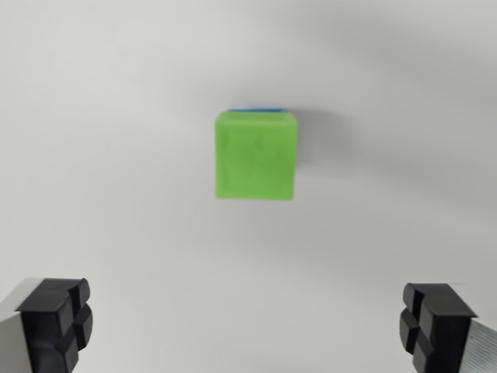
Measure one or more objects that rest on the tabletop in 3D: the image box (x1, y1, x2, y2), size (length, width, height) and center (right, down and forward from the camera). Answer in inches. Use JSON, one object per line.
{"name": "green block", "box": [215, 111, 297, 200], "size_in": [2.1, 2.1, 4.2], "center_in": [0.3, -1.3, 12.4]}

